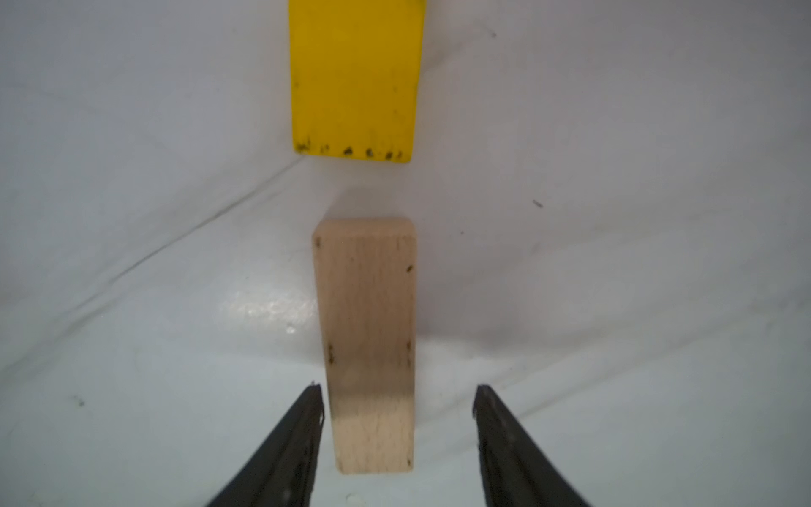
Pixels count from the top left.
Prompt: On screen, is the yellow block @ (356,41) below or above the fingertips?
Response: above

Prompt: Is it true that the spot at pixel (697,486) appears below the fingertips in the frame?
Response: yes

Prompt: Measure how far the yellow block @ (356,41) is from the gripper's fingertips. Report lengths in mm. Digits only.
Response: 97

